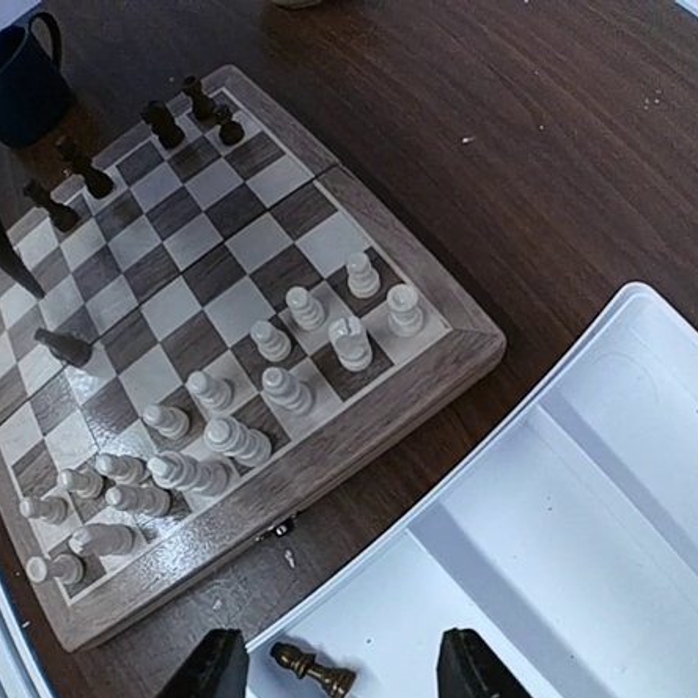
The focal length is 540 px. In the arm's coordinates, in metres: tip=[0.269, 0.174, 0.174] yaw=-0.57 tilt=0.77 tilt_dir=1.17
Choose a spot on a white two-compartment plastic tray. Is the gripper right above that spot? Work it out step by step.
White two-compartment plastic tray: pixel (631, 535)
Spot straight below the gripper: (397, 594)
Error right in the picture ~ 0.119 m
Error up in the picture ~ 0.019 m
Picture right, in the arm's axes = (cos(yaw), sin(yaw)) = (cos(-0.57), sin(-0.57)) = (0.842, -0.540)
Picture up, in the arm's axes = (-sin(yaw), cos(yaw)) = (0.540, 0.842)
Move = error right * picture right + error up * picture up = 0.119 * (0.842, -0.540) + 0.019 * (0.540, 0.842) = (0.110, -0.048) m
New position = tip + move = (0.269, 0.174) + (0.110, -0.048) = (0.379, 0.126) m
Distance to move = sqrt(0.110**2 + (-0.048)**2) = 0.120 m
Lined up (within 0.02 m)? 0.120 >= 0.02, so no
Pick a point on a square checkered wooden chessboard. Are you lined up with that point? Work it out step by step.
Square checkered wooden chessboard: pixel (173, 263)
Spot straight below the gripper: (397, 594)
Error right in the picture ~ -0.117 m
Error up in the picture ~ 0.182 m
Picture right, in the arm's axes = (cos(yaw), sin(yaw)) = (cos(-0.57), sin(-0.57)) = (0.842, -0.540)
Picture up, in the arm's axes = (-sin(yaw), cos(yaw)) = (0.540, 0.842)
Move = error right * picture right + error up * picture up = -0.117 * (0.842, -0.540) + 0.182 * (0.540, 0.842) = (0.000, 0.216) m
New position = tip + move = (0.269, 0.174) + (0.000, 0.216) = (0.269, 0.390) m
Distance to move = sqrt(0.000**2 + 0.216**2) = 0.216 m
Lined up (within 0.02 m)? 0.216 >= 0.02, so no
